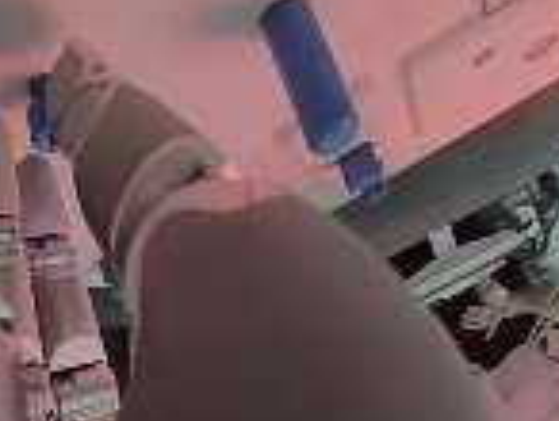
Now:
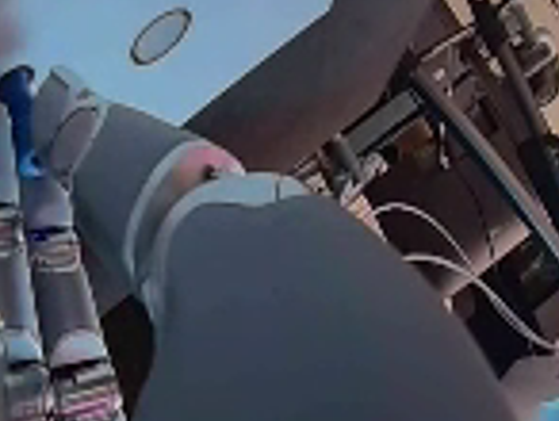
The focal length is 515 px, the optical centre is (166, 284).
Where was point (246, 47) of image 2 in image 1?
out of view
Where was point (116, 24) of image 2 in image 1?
[528, 41]
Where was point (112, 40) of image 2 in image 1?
[521, 48]
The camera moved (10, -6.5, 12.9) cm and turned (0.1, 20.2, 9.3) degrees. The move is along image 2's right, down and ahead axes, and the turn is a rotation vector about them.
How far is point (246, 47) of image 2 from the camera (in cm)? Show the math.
Match in image 1: out of view, so can't triangulate
Depth: about 23.1 cm
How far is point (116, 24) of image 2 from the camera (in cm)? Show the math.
Match in image 1: (528, 41)
Lens distortion: too large to triangulate
Depth: about 14.4 cm
